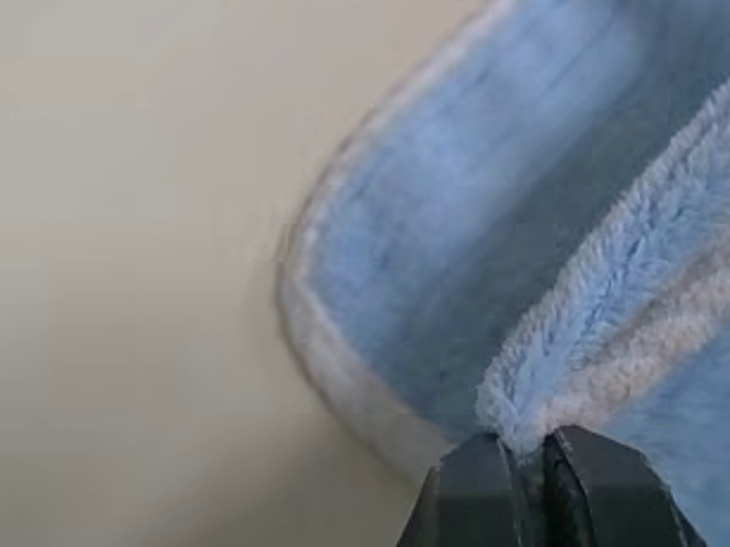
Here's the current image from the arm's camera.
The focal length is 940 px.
[request] Of the two, the point at (x=545, y=512) and the point at (x=686, y=417), which one is farther back?
[reply] The point at (x=686, y=417) is deeper.
[request] What's the camera's distance to the point at (x=676, y=174) in centimeters?
[reply] I'd estimate 11.3 centimetres.
[request] Distance between the point at (x=681, y=303) and the point at (x=724, y=141) please
[centimeters]
[reply] 2.2 centimetres or so.
[request] Which has the lower depth value, the point at (x=681, y=303) or the point at (x=431, y=533)?
[reply] The closer one is the point at (x=431, y=533).
[request] The point at (x=431, y=533) and the point at (x=676, y=174): distance in centimeters?
[reply] roughly 6.2 centimetres
[request] Depth reading at the point at (x=724, y=141) in centimeters?
[reply] The depth is 11.4 centimetres.
[request] Work out how far the point at (x=686, y=417) is from the point at (x=545, y=512). [centimeters]
[reply] About 2.9 centimetres, straight-line.
